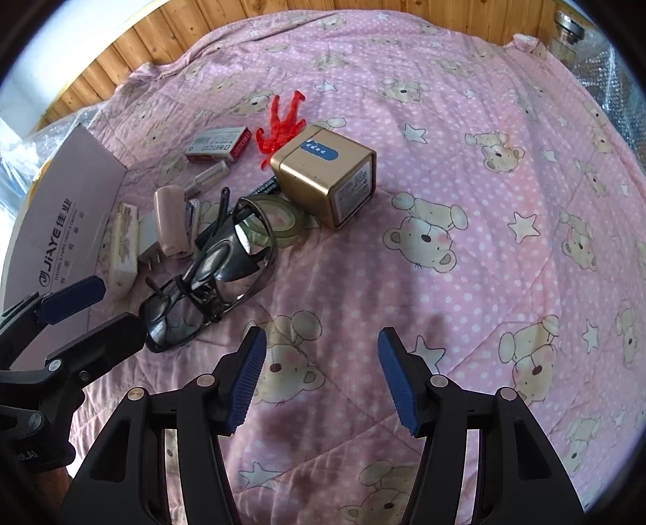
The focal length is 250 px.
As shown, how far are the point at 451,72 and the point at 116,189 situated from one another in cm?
49.2

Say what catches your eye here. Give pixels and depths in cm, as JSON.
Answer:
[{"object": "gold box", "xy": [323, 174], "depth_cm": 13.4}]

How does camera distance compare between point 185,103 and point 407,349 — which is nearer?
point 407,349

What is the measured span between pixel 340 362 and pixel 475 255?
0.375 feet

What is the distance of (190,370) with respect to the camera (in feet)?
0.51

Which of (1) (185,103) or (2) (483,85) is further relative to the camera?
(1) (185,103)

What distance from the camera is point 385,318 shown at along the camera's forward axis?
0.475 feet

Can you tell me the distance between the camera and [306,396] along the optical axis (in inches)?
5.36

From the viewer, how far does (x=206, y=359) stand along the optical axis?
155mm

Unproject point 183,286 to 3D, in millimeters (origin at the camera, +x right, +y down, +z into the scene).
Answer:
(-85, 12, 139)

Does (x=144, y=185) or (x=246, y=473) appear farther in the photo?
(x=144, y=185)

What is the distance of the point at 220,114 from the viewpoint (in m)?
0.26

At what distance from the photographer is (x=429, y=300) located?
143 mm

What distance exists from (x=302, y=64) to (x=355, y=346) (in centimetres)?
36.8

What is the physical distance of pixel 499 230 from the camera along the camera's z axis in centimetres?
14.8

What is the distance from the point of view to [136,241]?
0.18 m

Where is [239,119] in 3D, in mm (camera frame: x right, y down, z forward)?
(-94, -173, 244)

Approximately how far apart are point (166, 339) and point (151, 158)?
25.9cm
